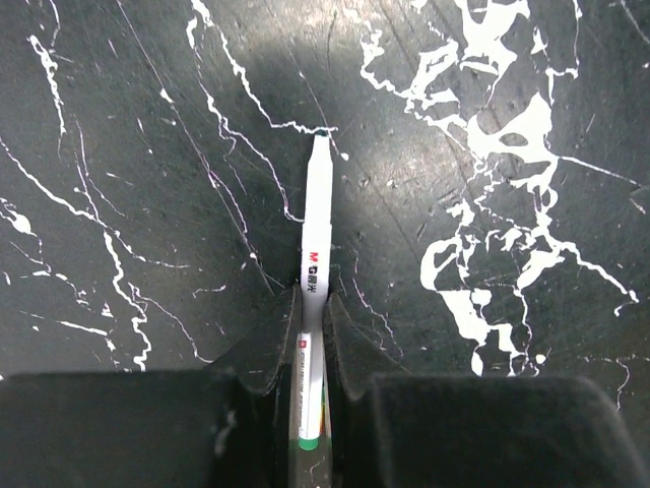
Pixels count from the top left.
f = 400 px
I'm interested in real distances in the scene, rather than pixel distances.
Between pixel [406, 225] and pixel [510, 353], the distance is 75mm.
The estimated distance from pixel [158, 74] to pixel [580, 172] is 142mm.
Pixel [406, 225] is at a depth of 141mm.
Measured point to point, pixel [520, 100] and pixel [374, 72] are 48mm apart.
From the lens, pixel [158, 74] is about 119mm away.
